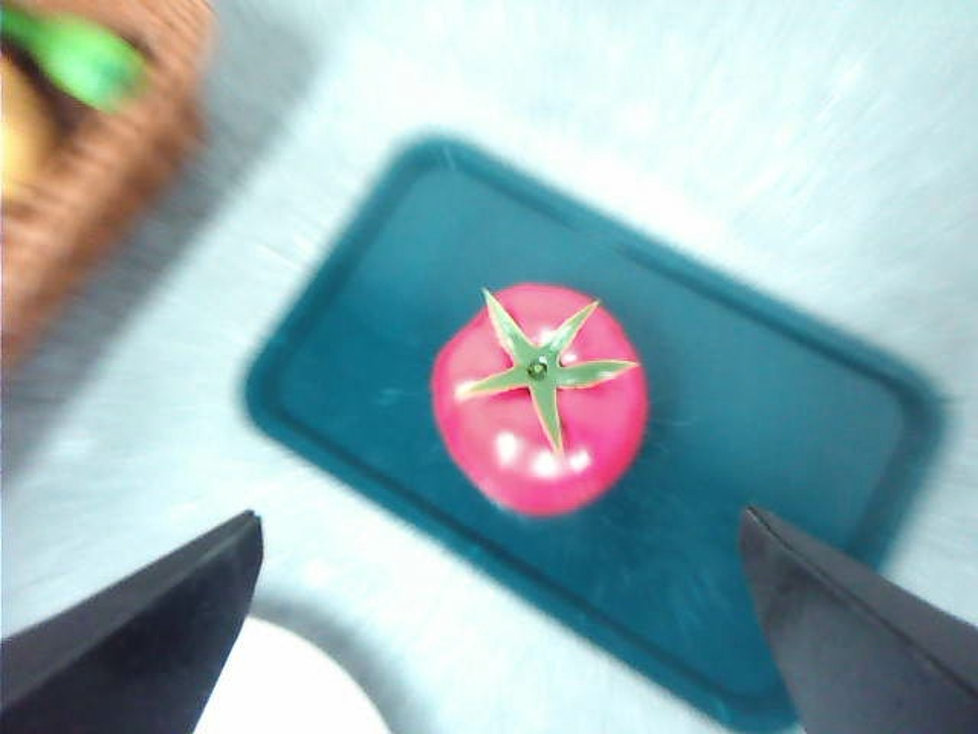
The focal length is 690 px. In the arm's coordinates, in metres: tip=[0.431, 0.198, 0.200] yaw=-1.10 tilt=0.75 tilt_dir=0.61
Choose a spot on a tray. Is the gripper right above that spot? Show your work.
Tray: at (764, 461)
Going straight down, the gripper lands at: (549, 585)
Error right in the image ≈ 0.087 m
Error up in the image ≈ 0.049 m
Image right, in the arm's axes = (cos(yaw), sin(yaw)) = (cos(-1.10), sin(-1.10)) = (0.454, -0.891)
Image up, in the arm's axes = (-sin(yaw), cos(yaw)) = (0.891, 0.454)
Move = error right · image right + error up · image up = 0.087 · (0.454, -0.891) + 0.049 · (0.891, 0.454) = (0.083, -0.055) m
New position = tip + move = (0.431, 0.198) + (0.083, -0.055) = (0.514, 0.143) m
Distance to move = √(0.083² + (-0.055)²) = 0.100 m
Lined up (within 0.02 m)? 0.100 ≥ 0.02, so no
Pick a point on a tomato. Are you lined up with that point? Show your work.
Tomato: at (538, 398)
Going straight down, the gripper lands at: (549, 585)
Error right in the image ≈ 0.000 m
Error up in the image ≈ 0.054 m
Image right, in the arm's axes = (cos(yaw), sin(yaw)) = (cos(-1.10), sin(-1.10)) = (0.454, -0.891)
Image up, in the arm's axes = (-sin(yaw), cos(yaw)) = (0.891, 0.454)
Move = error right · image right + error up · image up = 0.000 · (0.454, -0.891) + 0.054 · (0.891, 0.454) = (0.048, 0.025) m
New position = tip + move = (0.431, 0.198) + (0.048, 0.025) = (0.479, 0.223) m
Distance to move = √(0.048² + 0.025²) = 0.054 m
Lined up (within 0.02 m)? 0.054 ≥ 0.02, so no
